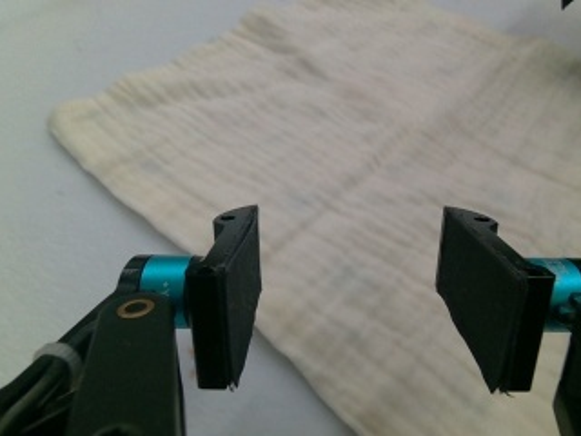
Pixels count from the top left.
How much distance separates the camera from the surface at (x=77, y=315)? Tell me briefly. Approximately 15.6 centimeters.
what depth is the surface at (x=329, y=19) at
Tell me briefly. Around 31.1 centimeters.
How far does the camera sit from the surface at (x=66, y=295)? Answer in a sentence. It's roughly 16.1 centimeters from the lens.
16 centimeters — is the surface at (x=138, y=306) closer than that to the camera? Yes.
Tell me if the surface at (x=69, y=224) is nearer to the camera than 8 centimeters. No.
